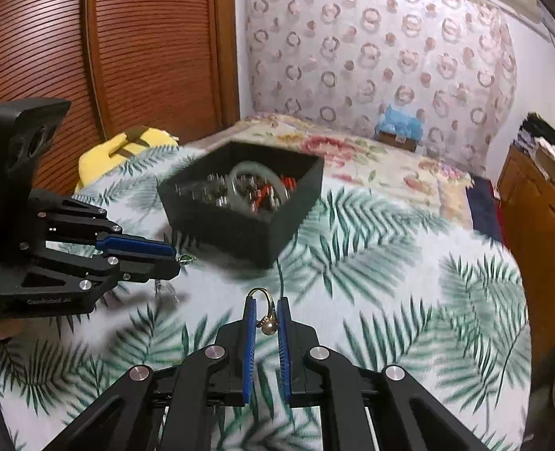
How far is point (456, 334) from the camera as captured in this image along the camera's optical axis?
0.150 m

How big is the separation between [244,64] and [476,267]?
7.875 ft

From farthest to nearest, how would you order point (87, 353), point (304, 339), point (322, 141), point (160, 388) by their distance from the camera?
point (322, 141) > point (87, 353) > point (304, 339) > point (160, 388)

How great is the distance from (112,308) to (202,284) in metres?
0.091

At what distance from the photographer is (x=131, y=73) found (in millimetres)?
732

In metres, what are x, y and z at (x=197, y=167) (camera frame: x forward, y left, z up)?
(0.264, 0.091, 0.067)

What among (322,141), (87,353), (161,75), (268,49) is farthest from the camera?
(268,49)

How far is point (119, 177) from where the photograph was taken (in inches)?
14.43

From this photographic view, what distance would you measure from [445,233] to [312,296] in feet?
0.621

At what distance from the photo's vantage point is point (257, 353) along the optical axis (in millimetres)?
153

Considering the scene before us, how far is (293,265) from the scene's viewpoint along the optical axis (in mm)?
215

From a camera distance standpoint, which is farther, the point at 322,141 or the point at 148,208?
the point at 322,141

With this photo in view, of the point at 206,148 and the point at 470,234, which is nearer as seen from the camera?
the point at 470,234

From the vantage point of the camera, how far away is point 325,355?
0.075 m

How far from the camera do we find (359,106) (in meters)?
1.785

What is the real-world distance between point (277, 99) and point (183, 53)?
1272 mm

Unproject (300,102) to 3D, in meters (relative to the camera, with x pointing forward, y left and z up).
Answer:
(1.996, -0.211, 1.111)

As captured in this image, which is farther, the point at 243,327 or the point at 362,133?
the point at 362,133

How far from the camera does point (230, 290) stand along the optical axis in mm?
194

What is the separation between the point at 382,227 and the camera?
253 mm

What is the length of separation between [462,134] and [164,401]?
218.5 centimetres

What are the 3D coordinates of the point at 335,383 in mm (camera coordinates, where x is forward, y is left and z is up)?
(61, -18, -47)

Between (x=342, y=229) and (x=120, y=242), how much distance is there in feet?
0.673
